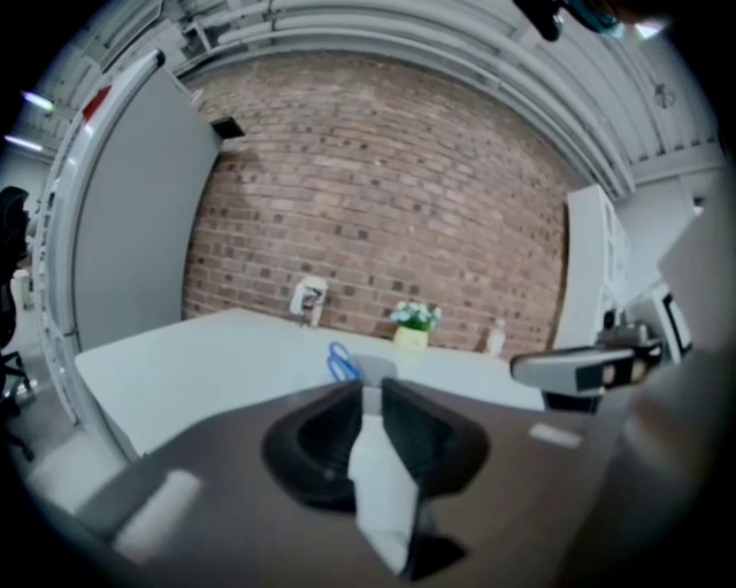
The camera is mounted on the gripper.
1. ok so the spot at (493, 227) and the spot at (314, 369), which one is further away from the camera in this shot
The spot at (493, 227).
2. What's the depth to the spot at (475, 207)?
70.0 cm.
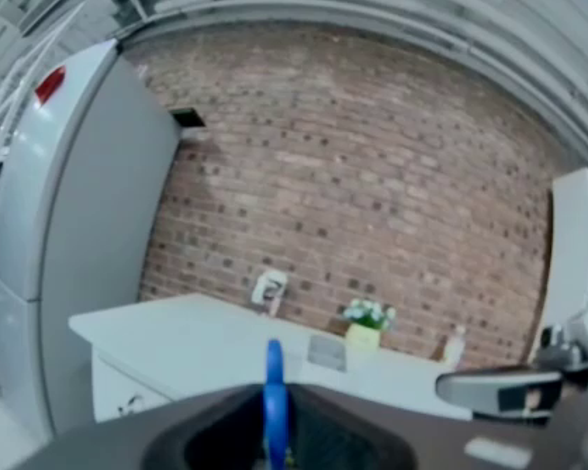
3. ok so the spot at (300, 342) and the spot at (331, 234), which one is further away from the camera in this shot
The spot at (331, 234).
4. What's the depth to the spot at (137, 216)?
76.3 cm.
